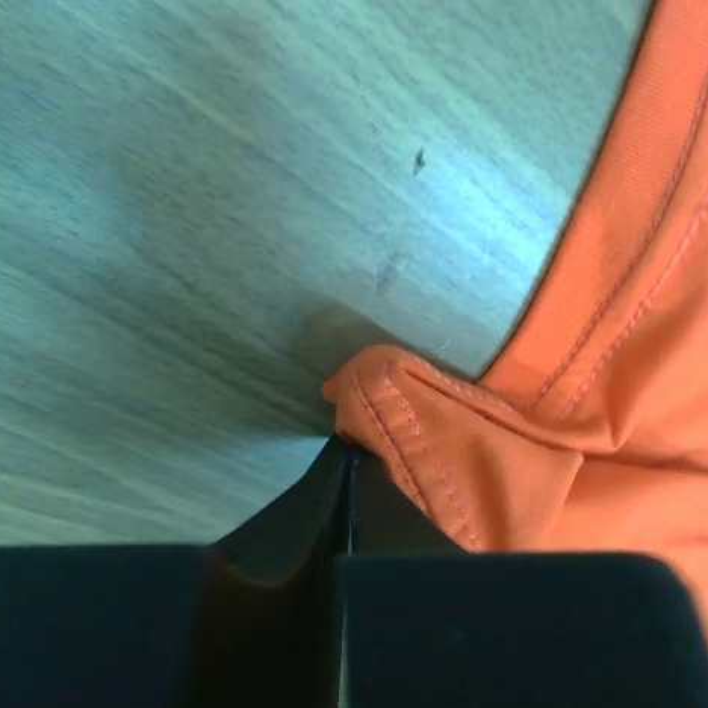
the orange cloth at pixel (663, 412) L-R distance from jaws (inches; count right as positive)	4
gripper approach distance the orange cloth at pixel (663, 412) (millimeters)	20
